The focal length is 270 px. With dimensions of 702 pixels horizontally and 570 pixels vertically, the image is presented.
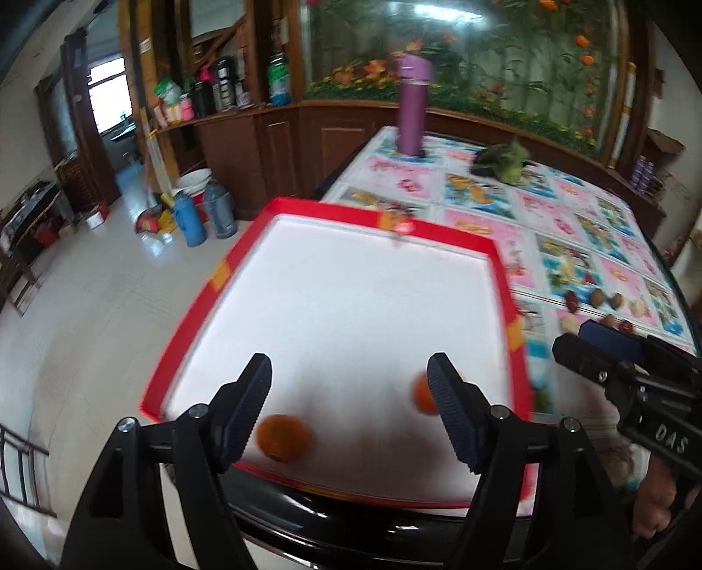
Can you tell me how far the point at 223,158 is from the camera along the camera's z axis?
134.2 centimetres

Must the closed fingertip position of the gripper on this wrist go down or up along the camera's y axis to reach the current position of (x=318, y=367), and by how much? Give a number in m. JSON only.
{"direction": "down", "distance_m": 0.022}

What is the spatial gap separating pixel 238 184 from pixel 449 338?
1.613m

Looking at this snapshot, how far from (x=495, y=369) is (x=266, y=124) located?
1.474 metres

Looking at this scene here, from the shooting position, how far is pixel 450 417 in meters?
0.083

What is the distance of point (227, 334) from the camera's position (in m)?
0.204

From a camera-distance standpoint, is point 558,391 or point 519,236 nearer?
point 558,391

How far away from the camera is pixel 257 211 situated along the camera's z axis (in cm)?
158.1

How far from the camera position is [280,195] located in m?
1.531

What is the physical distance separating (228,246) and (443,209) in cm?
144.0

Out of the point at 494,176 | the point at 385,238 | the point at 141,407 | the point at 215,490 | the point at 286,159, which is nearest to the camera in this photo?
the point at 215,490

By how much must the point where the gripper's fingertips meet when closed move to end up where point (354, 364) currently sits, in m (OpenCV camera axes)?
(0.005, 0.021, 0.062)

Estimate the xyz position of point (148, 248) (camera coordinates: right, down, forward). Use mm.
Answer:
(-1444, -294, 1539)

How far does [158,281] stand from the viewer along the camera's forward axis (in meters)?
1.324

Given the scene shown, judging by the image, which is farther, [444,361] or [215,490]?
[444,361]

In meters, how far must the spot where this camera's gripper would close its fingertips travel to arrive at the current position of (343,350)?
0.071

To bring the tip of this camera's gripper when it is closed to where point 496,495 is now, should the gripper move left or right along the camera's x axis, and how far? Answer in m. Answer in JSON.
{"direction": "right", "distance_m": 0.034}

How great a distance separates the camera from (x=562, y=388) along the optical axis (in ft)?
0.573

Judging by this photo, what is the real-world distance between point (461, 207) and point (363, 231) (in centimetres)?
17.8

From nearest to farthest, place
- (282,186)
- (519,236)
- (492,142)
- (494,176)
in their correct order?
(519,236)
(494,176)
(492,142)
(282,186)

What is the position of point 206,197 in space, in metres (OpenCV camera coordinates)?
(-0.821, -0.533, 1.350)

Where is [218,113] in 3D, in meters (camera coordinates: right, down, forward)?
(-0.748, -1.010, 1.178)

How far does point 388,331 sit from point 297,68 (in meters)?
1.468

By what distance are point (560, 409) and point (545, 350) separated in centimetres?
6.2

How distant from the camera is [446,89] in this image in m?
1.019

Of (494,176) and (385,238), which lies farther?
(494,176)

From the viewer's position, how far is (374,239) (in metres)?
0.293
